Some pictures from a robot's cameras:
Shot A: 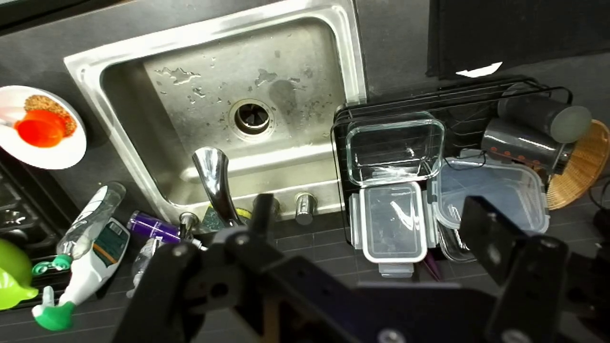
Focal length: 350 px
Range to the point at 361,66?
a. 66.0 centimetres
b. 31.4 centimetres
a. 66.0 centimetres
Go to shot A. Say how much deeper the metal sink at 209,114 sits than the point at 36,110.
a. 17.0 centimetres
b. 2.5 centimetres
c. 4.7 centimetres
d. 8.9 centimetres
a. 17.0 centimetres
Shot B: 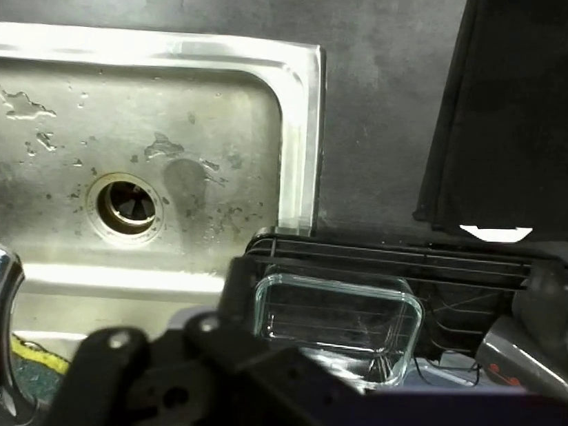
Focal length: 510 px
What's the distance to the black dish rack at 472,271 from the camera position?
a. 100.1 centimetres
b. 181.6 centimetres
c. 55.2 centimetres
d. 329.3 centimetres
c. 55.2 centimetres
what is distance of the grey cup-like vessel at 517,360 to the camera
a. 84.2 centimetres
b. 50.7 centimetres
b. 50.7 centimetres
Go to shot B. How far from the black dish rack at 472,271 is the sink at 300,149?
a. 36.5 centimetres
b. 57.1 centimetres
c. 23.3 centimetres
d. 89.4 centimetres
c. 23.3 centimetres
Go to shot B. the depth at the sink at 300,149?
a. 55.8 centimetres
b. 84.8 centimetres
a. 55.8 centimetres
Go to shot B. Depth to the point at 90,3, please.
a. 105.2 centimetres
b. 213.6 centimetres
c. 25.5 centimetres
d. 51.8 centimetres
d. 51.8 centimetres
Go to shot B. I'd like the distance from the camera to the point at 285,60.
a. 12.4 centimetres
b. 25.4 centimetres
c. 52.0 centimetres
c. 52.0 centimetres
